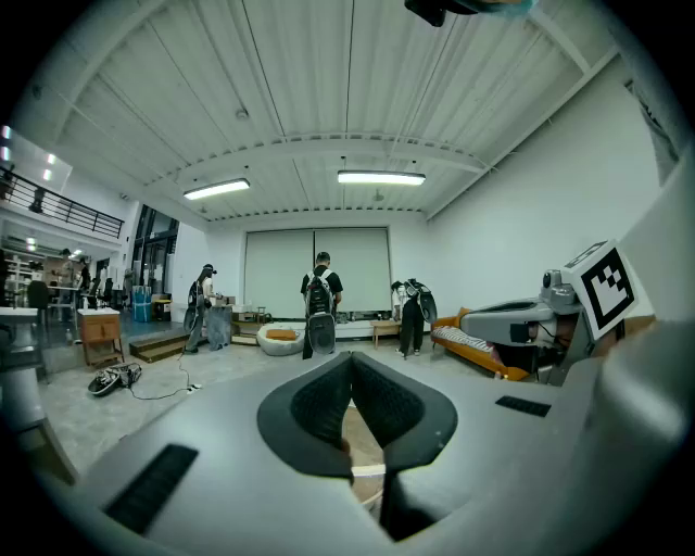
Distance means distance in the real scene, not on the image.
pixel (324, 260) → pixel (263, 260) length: 2.4 m
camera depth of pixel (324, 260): 2.2 m
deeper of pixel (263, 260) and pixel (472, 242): pixel (263, 260)
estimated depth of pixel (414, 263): 3.7 m
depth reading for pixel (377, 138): 1.7 m
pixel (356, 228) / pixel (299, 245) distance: 1.5 m
